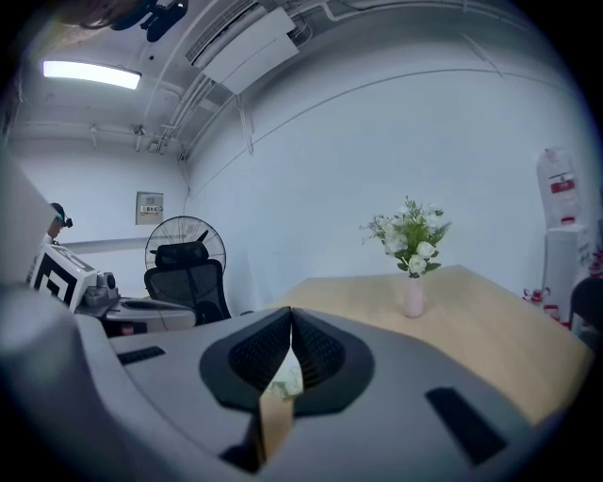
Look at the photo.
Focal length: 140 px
How far is the spot at pixel column 166, row 243 from where the picture was taken? Answer in a sentence. Answer: Relative to the camera, the spot at pixel column 166, row 243 sits at a depth of 3.3 ft.
The spot at pixel column 205, row 133 — depth? Answer in a sentence. Answer: The spot at pixel column 205, row 133 has a depth from the camera of 5.6 ft.
Would you say the spot at pixel column 275, row 147 or the spot at pixel column 421, row 223 is farther from the camera? Answer in a sentence. Answer: Of the spot at pixel column 275, row 147 and the spot at pixel column 421, row 223, the one sitting further away is the spot at pixel column 275, row 147.
Is distance camera to the spot at pixel column 219, row 138 smaller than 9 ft? Answer: yes
How far back from the lens is the spot at pixel column 247, row 233? Answer in a sentence. Answer: From the lens, the spot at pixel column 247, row 233 is about 4.4 ft away.
Let me check the distance from the spot at pixel column 252, row 209 to the spot at pixel column 421, row 223. Answer in a sentence. Answer: The spot at pixel column 252, row 209 and the spot at pixel column 421, row 223 are 4.2 ft apart.
Give the 3D distance separating the spot at pixel column 166, row 243 and the spot at pixel column 275, row 147. Answer in a sentence. Answer: The spot at pixel column 275, row 147 lies at a distance from the spot at pixel column 166, row 243 of about 4.2 ft.
